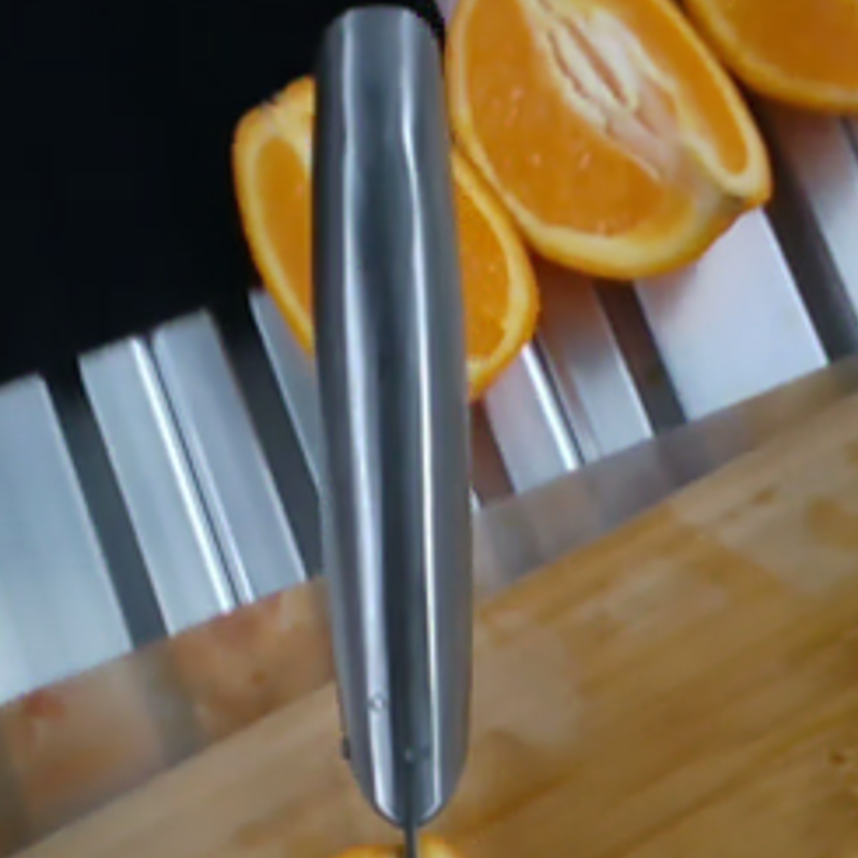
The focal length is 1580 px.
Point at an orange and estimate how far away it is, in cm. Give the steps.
Pixel: (600, 117)
Edges: (489, 181), (693, 32)
Span in the image = sqrt((693 - 489)^2 + (181 - 32)^2) = 253 px
Physical span: about 5.1 cm
Distance from the camera = focal length * physical span / span in the image = 1580 * 5.1 / 253 = 31.8 cm
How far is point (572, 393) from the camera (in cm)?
34.0
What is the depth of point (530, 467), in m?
0.337
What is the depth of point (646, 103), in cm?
31.2
